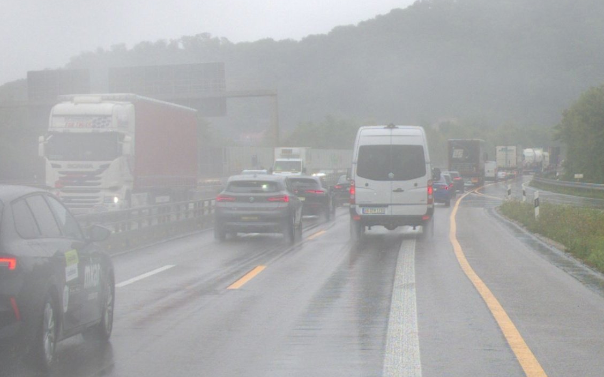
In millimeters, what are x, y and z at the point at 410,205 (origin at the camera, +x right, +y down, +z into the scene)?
(2461, 384, 41624)

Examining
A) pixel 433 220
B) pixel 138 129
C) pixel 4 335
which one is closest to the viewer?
pixel 4 335

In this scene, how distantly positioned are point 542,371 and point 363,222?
26999mm

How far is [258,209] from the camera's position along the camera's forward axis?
40632 mm

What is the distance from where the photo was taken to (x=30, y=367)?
1293 cm

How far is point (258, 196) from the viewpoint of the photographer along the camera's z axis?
134ft

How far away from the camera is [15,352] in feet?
42.3

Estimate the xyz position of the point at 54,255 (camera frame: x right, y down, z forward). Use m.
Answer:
(-1.75, 0.47, 13.10)

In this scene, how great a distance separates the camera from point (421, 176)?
137ft

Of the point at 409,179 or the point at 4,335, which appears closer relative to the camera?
the point at 4,335

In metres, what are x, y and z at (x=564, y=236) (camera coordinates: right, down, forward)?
(6.36, 1.16, 44.31)

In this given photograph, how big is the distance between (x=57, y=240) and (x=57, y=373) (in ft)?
3.04

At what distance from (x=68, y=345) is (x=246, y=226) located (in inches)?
1102

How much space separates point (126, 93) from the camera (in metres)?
60.9

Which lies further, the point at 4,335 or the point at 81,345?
the point at 81,345

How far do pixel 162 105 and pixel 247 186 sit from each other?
21.2 m

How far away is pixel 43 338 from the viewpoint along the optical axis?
510 inches

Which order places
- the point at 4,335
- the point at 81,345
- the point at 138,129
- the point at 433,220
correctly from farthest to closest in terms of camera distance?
the point at 138,129 → the point at 433,220 → the point at 81,345 → the point at 4,335

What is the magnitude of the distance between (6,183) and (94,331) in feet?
3.96

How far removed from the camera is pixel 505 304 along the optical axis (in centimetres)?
2162

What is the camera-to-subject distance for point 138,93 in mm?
60753

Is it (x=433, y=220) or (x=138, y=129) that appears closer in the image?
(x=433, y=220)

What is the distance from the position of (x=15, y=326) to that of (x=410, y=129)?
29540 millimetres
